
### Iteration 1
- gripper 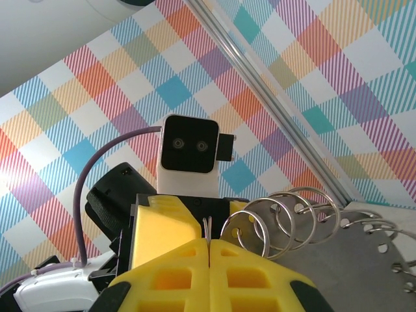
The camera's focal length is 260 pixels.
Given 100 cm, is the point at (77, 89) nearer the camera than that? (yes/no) Yes

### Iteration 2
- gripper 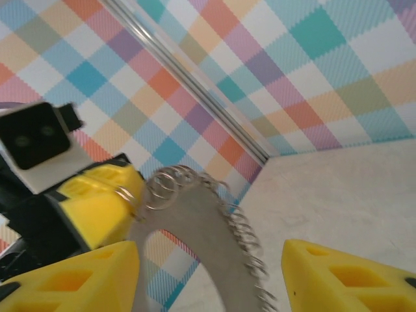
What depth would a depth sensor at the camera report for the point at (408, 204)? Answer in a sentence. Looking through the camera, the point at (408, 204) is about 45.0 cm away.
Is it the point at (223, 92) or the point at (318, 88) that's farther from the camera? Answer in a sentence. Of the point at (223, 92) and the point at (318, 88), the more remote from the camera is the point at (223, 92).
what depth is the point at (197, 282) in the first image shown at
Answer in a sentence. The point at (197, 282) in the first image shown lies at roughly 6.3 cm from the camera.
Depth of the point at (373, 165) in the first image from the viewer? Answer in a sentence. By my estimate, the point at (373, 165) in the first image is 68.1 cm from the camera.
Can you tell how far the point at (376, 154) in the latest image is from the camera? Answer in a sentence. Along the camera's viewing axis, the point at (376, 154) in the latest image is 59.0 cm out.
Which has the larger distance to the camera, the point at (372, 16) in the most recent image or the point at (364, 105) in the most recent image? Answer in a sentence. Seen from the camera, of the point at (372, 16) in the most recent image and the point at (364, 105) in the most recent image the further one is the point at (364, 105) in the most recent image.
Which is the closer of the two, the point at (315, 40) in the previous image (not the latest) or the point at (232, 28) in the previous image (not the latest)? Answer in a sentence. Of the point at (315, 40) in the previous image (not the latest) and the point at (232, 28) in the previous image (not the latest), the camera is closer to the point at (315, 40) in the previous image (not the latest).
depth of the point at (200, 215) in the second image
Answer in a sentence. Relative to the camera, the point at (200, 215) in the second image sits at a depth of 15.7 cm.
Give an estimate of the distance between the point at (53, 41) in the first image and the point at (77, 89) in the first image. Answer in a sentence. The straight-line distance between the point at (53, 41) in the first image and the point at (77, 89) in the first image is 179.8 cm.
